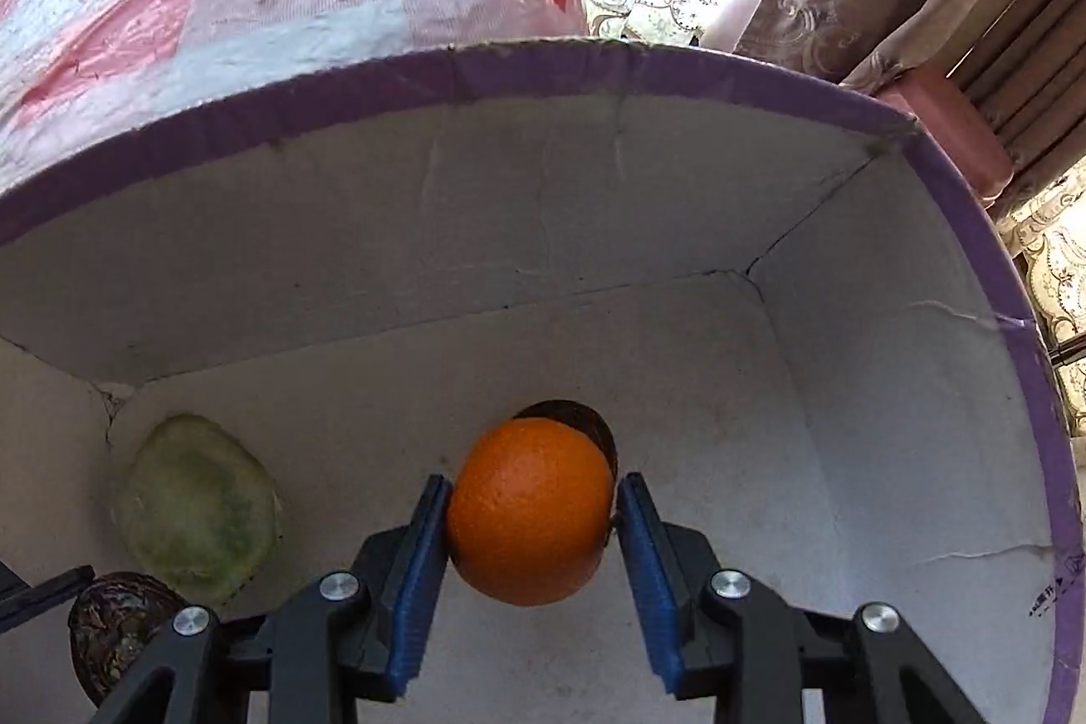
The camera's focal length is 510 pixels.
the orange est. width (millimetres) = 34
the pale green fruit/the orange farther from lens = pale green fruit
